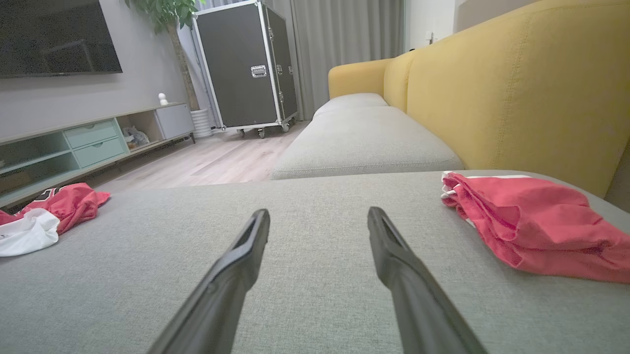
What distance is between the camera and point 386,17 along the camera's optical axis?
3085 millimetres

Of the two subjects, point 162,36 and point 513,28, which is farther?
point 162,36

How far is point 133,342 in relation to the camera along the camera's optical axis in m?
0.211

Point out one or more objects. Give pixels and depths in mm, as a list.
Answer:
- folded red garment [531,221]: 206 mm

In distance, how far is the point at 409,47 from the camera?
2824mm

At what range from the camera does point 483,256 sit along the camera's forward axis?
0.809 ft

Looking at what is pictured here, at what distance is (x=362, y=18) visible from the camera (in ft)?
10.234

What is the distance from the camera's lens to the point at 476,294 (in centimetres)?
21.1

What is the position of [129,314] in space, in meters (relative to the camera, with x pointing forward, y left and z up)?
(0.236, 0.185, -0.118)

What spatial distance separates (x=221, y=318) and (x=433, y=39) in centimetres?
247.2

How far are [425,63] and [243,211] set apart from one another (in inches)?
45.41

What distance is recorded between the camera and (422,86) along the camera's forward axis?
3.783 feet

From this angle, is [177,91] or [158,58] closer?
[158,58]

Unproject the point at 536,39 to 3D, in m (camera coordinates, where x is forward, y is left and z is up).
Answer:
(0.463, -0.446, 0.317)

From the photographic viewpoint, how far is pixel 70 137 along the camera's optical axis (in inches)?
66.99

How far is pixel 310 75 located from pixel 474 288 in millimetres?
3767

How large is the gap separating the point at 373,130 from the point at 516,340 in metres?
0.802

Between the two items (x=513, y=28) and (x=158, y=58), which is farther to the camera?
(x=158, y=58)
